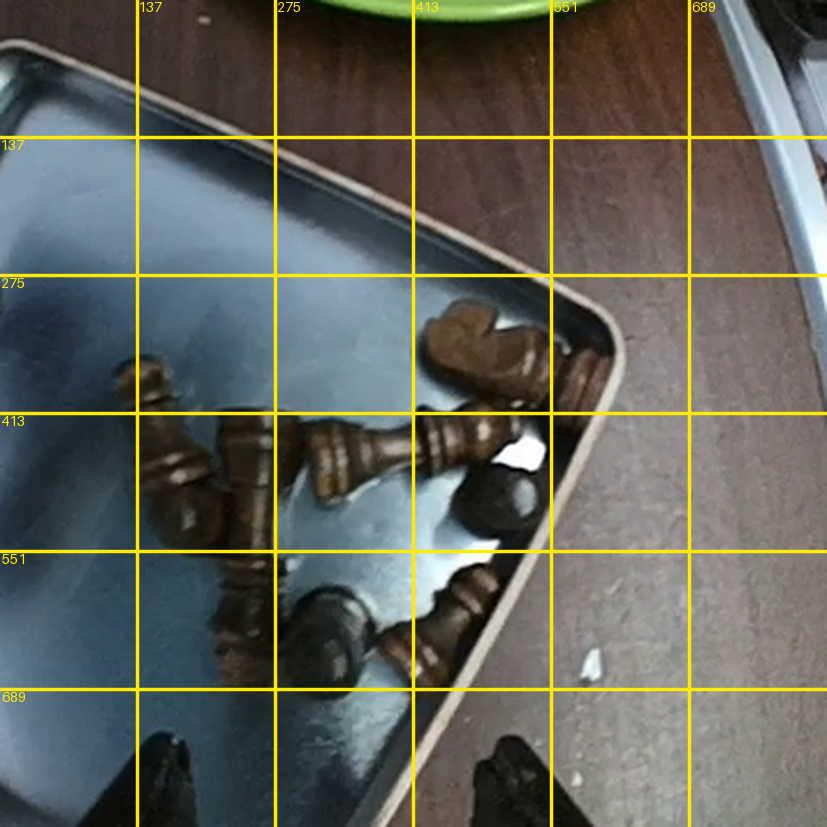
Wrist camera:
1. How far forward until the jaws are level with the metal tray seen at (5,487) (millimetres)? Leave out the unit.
74
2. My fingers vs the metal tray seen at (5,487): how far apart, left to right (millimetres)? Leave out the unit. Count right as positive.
-74
